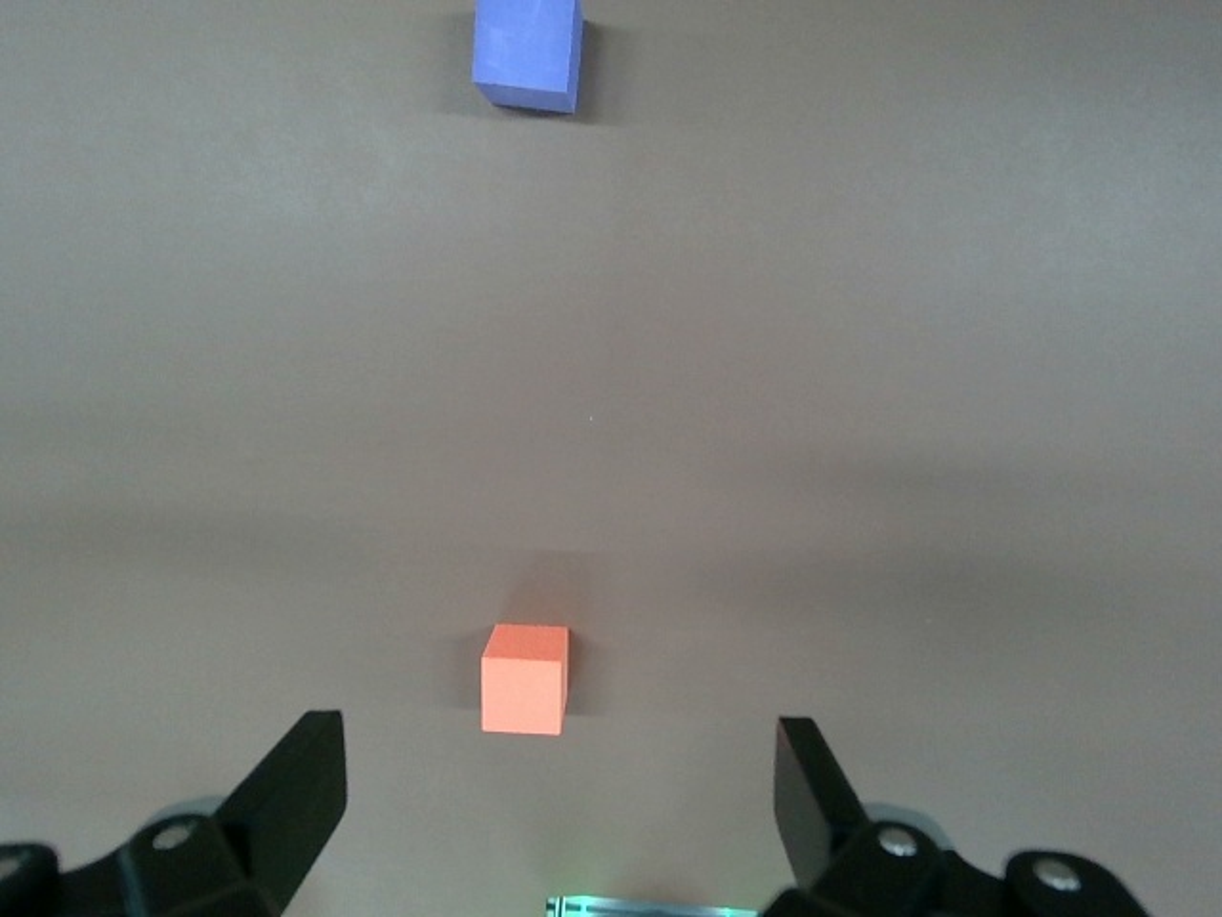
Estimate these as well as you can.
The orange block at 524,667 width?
64 millimetres
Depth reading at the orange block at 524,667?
559 millimetres
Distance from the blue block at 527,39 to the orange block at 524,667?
428 millimetres
